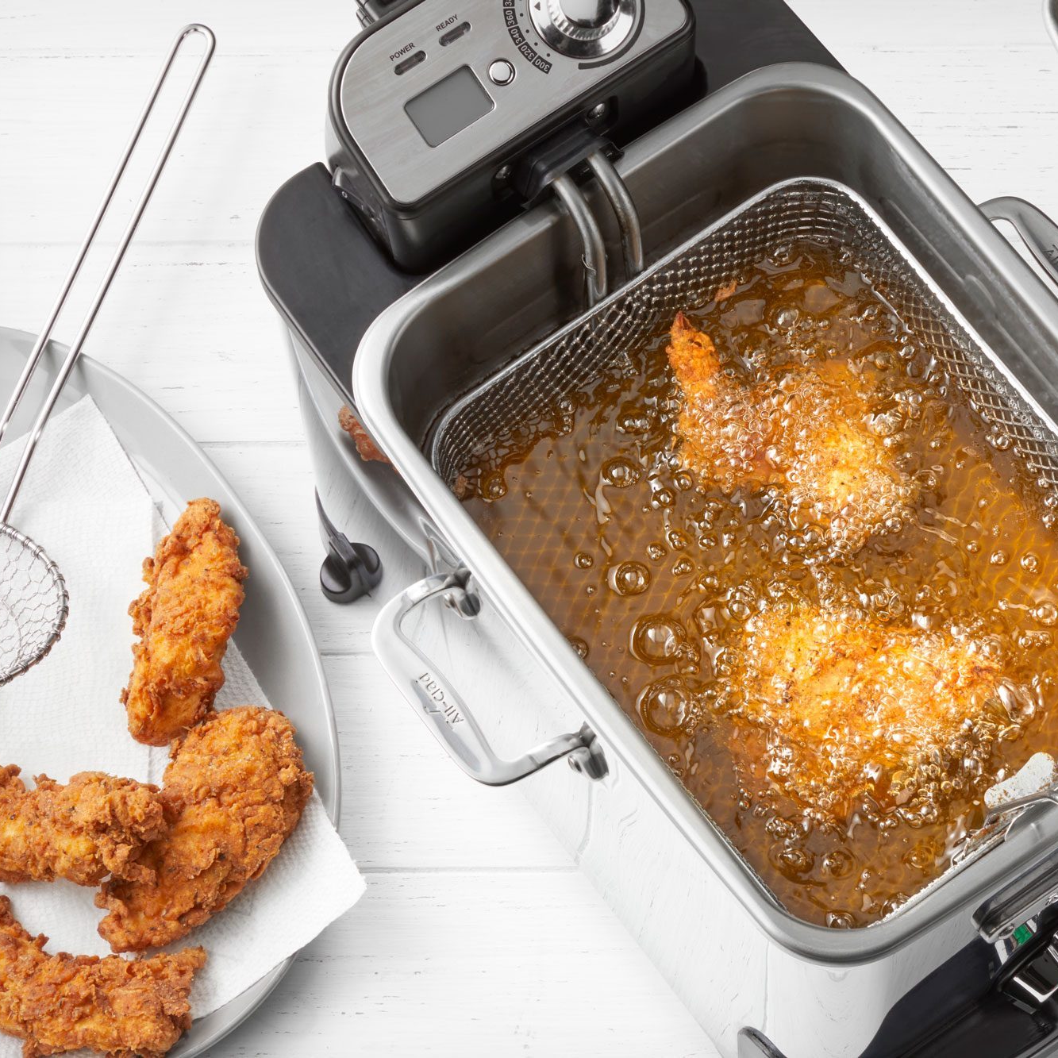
Operator: how far is it the frying chicken piece at (855, 704) to the frying basket at (928, 331)
Reply in plain English.
Robot: The frying chicken piece at (855, 704) and the frying basket at (928, 331) are 17 cm apart.
Operator: In the real world, how wide is the frying chicken piece at (855, 704)? Reply in plain English.
Robot: To grasp the frying chicken piece at (855, 704), the gripper must open about 8 cm.
Operator: Tell me the distance between the camera and the metal rim of fryer pot at (621, 725). Reply in plain English.
Robot: The distance between the lens and the metal rim of fryer pot at (621, 725) is 81 cm.
Operator: What depth does the camera see the frying basket at (928, 331) at? Reply in plain English.
Robot: The camera sees the frying basket at (928, 331) at a depth of 95 cm.
